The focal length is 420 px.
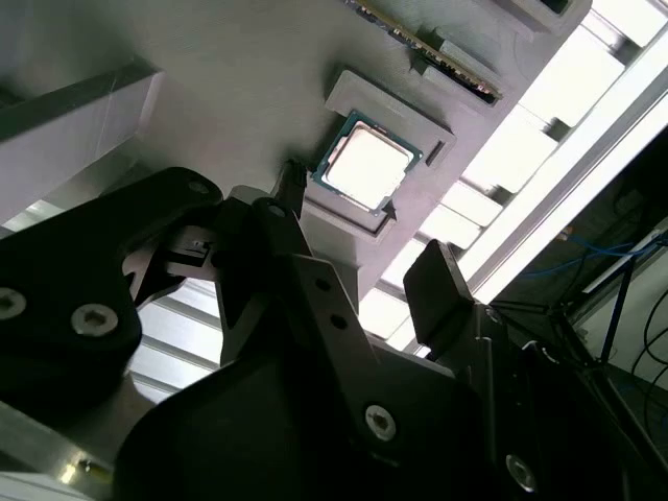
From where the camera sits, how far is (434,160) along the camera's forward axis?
0.610 feet

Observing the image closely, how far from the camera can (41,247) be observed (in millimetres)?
72

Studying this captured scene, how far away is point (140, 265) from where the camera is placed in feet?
0.30

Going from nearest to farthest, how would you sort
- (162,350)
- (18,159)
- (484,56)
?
(18,159) → (484,56) → (162,350)

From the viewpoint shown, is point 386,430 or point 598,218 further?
point 598,218

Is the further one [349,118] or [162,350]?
[162,350]

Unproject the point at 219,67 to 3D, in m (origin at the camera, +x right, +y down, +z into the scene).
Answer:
(-0.049, -0.078, 0.178)

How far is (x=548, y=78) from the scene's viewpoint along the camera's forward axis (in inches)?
7.22

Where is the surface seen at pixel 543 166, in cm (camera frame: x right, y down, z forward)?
(10.6, -4.0, 20.6)

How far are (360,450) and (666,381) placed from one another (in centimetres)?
174.2

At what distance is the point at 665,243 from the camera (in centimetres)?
101.5

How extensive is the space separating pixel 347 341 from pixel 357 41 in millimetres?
139

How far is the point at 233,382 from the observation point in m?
0.07

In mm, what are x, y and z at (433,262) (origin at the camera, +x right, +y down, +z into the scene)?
(37, 6, 151)

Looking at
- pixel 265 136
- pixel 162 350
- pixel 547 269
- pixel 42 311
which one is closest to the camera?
pixel 42 311

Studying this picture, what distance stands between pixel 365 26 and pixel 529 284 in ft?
4.26

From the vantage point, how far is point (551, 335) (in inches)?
51.10

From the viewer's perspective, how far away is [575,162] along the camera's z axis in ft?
0.67

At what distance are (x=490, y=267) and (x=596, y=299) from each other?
1158 mm

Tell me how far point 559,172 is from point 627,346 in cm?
134.9

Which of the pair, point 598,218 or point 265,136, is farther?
point 598,218

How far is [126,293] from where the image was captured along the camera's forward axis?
72 millimetres

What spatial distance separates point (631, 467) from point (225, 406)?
8.4 centimetres
